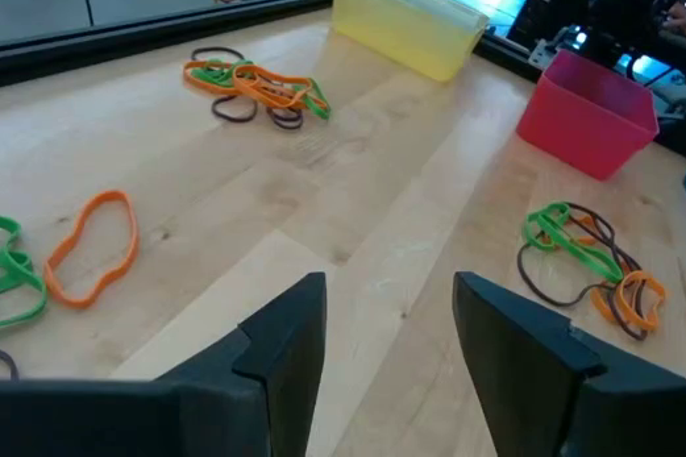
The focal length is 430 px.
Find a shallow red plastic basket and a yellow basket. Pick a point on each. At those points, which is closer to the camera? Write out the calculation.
Shallow red plastic basket: at (589, 121), depth ~ 42.8 cm
Yellow basket: at (414, 24), depth ~ 50.5 cm
Depths: 42.8 < 50.5
Closer: shallow red plastic basket
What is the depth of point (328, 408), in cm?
19.0
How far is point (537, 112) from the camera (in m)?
0.452
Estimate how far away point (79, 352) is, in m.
0.176
